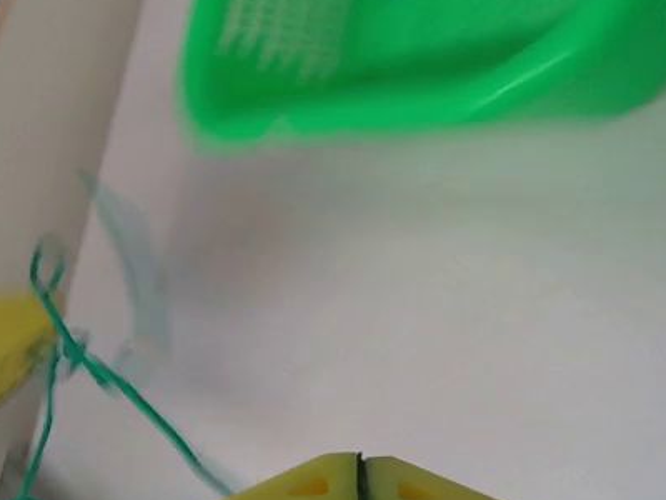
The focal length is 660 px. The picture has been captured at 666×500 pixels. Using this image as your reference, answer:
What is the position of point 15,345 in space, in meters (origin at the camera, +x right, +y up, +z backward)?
(-0.129, -0.039, -0.271)

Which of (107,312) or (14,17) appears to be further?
(14,17)

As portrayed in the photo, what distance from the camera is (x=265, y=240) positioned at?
0.432 m

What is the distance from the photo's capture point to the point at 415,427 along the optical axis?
0.987ft

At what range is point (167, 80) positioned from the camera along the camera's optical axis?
62.3cm

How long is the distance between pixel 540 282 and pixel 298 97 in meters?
0.170

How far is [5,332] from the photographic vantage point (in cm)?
27.0

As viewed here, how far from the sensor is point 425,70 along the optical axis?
34.4cm

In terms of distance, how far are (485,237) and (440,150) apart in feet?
0.189

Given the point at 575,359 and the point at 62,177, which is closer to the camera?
the point at 575,359

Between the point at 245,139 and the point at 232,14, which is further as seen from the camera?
the point at 232,14

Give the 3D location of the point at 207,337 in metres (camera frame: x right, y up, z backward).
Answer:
(-0.087, -0.061, -0.461)

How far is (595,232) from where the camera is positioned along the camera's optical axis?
25.3 centimetres

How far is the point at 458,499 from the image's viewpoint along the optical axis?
0.250 ft

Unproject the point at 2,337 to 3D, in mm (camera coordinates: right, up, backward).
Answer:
(-133, -35, -268)

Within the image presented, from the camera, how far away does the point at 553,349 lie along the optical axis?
0.839 ft

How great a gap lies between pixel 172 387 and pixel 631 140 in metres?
0.361

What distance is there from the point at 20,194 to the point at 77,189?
0.059 meters

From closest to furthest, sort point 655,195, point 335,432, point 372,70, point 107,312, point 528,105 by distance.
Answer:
point 528,105 → point 655,195 → point 335,432 → point 372,70 → point 107,312

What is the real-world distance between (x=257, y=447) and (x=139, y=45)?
48.7 centimetres

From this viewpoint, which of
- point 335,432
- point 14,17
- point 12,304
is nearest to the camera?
point 12,304

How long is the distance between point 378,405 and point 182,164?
31.5 centimetres

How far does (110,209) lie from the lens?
26.11 inches
